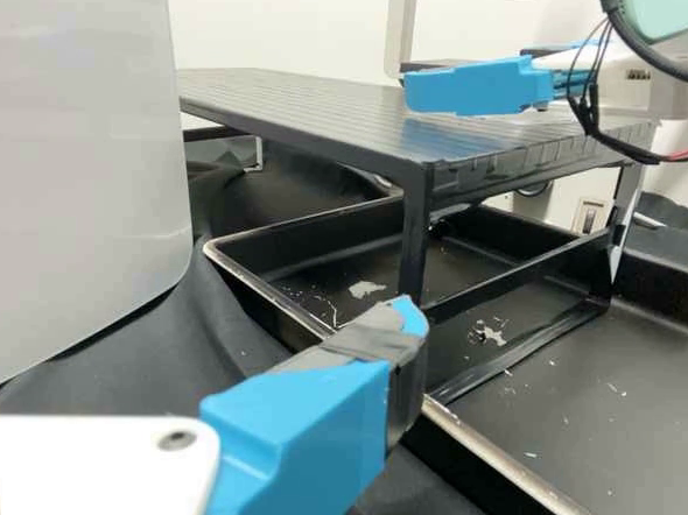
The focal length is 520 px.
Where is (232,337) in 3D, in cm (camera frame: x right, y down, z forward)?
(-7.0, 5.0, 32.6)

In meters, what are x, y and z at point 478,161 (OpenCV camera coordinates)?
(0.065, -0.046, 0.252)

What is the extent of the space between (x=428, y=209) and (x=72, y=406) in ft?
0.75

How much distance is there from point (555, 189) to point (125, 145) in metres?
0.42

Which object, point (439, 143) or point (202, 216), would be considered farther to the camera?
point (202, 216)

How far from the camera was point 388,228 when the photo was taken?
0.53 metres

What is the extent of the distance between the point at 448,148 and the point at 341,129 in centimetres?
7.0

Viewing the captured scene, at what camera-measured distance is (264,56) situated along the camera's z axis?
1050 millimetres

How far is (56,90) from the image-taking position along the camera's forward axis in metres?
0.29

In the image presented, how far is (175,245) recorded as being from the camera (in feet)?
1.32

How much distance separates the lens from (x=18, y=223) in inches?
11.48

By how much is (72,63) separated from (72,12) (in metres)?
0.03

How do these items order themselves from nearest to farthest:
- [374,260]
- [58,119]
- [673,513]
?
[673,513], [58,119], [374,260]

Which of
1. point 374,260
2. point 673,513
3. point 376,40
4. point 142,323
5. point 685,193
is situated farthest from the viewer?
point 376,40

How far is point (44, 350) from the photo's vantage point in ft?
1.07

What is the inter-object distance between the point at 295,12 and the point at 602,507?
970mm

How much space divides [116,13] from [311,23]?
74.3 centimetres

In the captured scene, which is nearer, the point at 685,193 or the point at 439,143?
the point at 439,143

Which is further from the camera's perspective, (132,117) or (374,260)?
(374,260)

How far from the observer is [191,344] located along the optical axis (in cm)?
34.9

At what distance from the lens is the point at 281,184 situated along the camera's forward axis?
0.71 metres

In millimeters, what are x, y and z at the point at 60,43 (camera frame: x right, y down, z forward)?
(-156, -118, 287)

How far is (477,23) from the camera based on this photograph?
2.611ft
